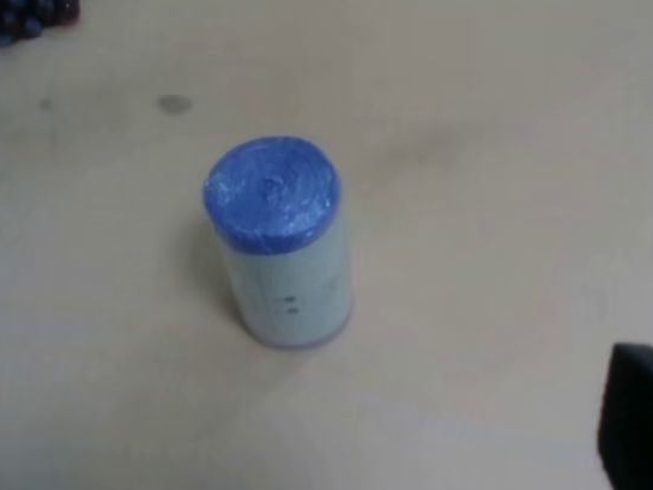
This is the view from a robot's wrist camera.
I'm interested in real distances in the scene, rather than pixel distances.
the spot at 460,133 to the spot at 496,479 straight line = 23.5 centimetres.
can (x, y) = 279,247
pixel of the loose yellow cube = Loose yellow cube not found.
